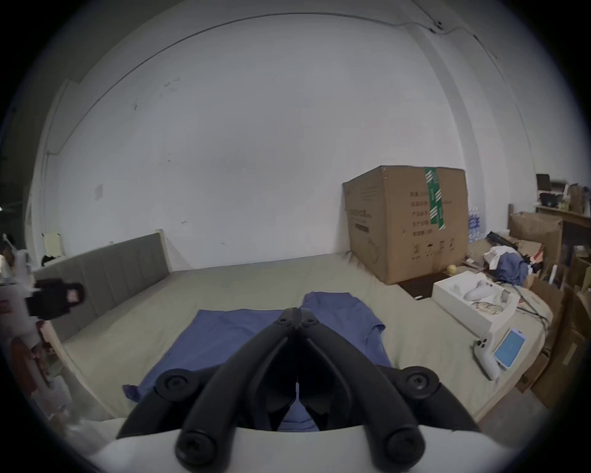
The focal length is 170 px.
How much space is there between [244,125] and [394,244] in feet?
4.085

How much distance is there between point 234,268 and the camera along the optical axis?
1.174 m

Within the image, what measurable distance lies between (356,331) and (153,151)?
1.892 meters

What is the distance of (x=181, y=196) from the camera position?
1185 mm

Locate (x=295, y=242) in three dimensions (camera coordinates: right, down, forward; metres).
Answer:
(0.003, 0.040, 1.251)

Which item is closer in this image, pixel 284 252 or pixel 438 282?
pixel 438 282

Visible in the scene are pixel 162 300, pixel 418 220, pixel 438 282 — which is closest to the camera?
pixel 438 282

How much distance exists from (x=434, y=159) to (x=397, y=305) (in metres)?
1.410

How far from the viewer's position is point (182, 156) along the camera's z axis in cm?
112.6

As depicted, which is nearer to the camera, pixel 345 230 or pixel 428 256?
pixel 428 256

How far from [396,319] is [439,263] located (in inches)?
17.20

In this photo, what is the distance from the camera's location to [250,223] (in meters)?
1.228

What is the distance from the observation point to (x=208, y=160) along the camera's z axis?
1.141m

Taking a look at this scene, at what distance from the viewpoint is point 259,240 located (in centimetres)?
124.8

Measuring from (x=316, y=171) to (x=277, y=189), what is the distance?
30.5cm

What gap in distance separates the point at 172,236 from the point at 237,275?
2.435 feet

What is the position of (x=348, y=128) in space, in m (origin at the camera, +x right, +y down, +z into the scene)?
(0.398, -0.799, 1.101)

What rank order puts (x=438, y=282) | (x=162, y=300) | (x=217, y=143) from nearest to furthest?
(x=438, y=282), (x=162, y=300), (x=217, y=143)

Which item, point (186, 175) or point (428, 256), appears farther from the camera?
point (186, 175)

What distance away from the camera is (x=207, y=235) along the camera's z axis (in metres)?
1.242

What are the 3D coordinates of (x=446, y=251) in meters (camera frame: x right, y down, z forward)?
(0.713, 0.069, 0.625)

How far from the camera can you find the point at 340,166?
115.9 cm

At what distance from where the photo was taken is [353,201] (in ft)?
3.313
